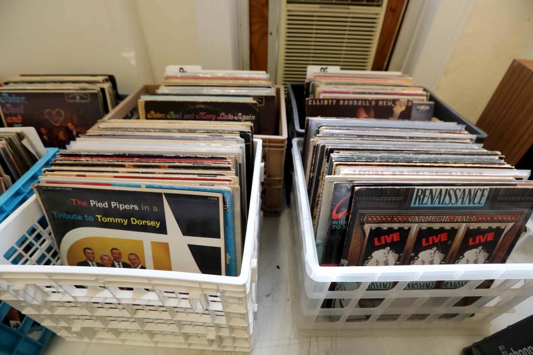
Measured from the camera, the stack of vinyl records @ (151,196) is 51 cm away.
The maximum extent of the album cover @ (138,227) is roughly 30 cm.
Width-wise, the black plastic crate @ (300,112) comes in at 32 cm.
